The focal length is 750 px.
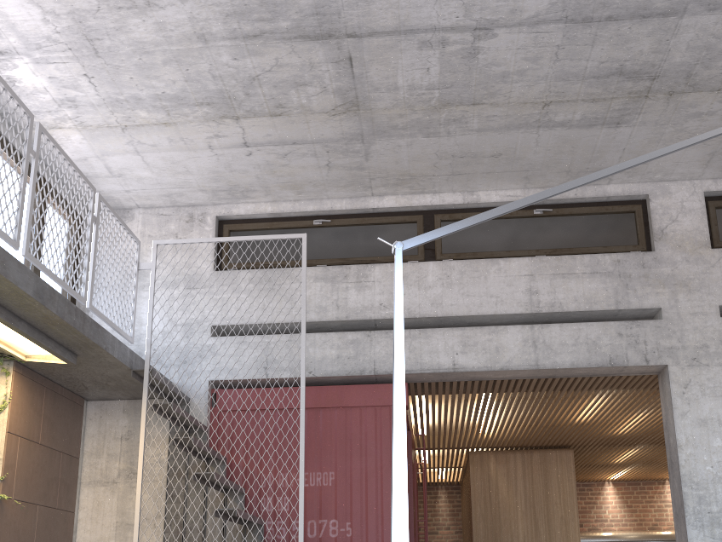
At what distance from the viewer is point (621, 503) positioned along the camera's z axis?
13643 mm

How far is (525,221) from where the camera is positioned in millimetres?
7614

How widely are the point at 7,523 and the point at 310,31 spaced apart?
4.32 meters

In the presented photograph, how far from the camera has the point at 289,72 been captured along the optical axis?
6082 mm

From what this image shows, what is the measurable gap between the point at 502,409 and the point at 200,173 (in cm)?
409

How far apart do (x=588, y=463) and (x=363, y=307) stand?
258 inches

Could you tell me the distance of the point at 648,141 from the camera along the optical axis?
6903mm

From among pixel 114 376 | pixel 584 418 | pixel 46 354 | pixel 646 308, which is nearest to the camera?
pixel 46 354

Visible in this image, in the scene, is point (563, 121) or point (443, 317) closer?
point (563, 121)

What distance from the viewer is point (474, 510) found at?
33.1ft

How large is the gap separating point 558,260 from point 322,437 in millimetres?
2841

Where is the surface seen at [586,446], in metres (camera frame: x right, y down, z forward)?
(3.27, 2.52, 10.50)

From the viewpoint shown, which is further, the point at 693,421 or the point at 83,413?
the point at 83,413

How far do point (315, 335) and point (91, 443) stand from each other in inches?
93.1

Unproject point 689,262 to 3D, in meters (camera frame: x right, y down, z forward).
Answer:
(3.13, -0.08, 7.16)

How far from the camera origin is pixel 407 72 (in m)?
6.08

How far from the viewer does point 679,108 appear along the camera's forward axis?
648 centimetres

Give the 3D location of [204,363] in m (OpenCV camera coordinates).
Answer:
(-1.51, 0.89, 7.22)

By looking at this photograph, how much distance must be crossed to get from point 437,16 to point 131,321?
3365 mm

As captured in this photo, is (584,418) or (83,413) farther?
(584,418)

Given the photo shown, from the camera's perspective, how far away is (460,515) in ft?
45.4

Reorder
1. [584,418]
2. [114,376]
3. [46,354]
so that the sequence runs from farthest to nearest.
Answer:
[584,418] > [114,376] > [46,354]

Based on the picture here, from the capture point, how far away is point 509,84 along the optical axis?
6211 millimetres
